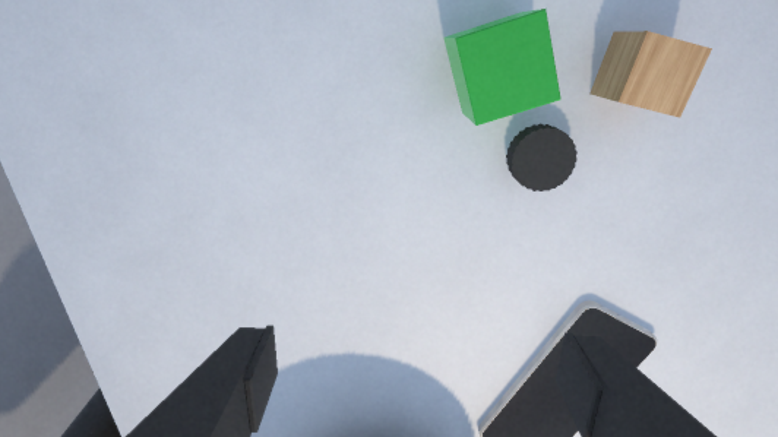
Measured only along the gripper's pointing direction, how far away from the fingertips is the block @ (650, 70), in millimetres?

153 millimetres

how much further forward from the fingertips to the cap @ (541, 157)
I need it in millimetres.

174 millimetres

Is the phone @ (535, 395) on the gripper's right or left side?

right

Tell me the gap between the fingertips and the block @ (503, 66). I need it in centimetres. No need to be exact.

16 centimetres

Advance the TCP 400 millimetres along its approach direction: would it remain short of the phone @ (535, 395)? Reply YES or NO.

NO

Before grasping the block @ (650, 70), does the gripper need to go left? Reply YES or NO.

NO

